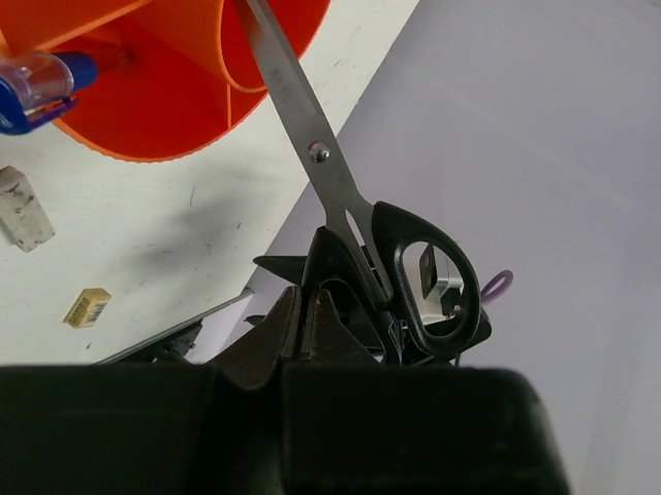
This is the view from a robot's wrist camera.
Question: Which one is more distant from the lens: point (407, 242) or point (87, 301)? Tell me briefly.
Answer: Point (87, 301) sits farther back.

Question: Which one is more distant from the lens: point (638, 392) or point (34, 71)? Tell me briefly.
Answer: Point (638, 392) sits farther back.

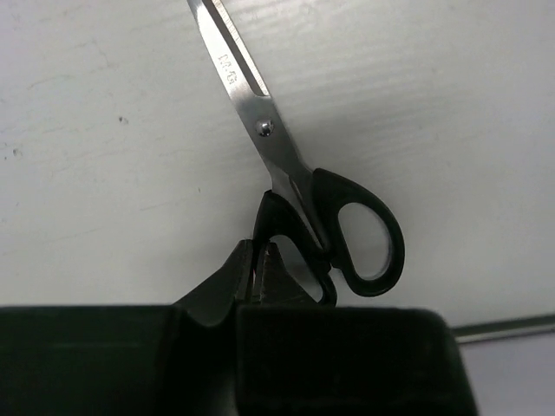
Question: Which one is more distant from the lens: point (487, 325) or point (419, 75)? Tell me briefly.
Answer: Point (487, 325) sits farther back.

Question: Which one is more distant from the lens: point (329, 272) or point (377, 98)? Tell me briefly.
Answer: Point (329, 272) sits farther back.

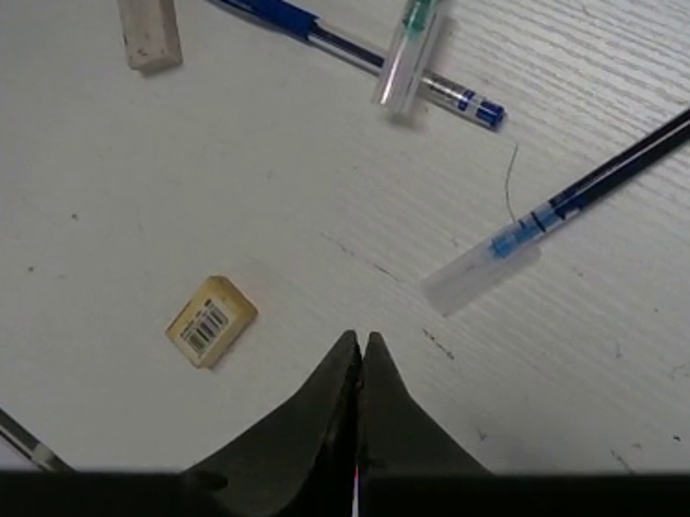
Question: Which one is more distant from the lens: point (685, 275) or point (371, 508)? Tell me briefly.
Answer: Point (685, 275) sits farther back.

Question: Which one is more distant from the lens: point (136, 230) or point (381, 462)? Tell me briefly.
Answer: Point (136, 230) sits farther back.

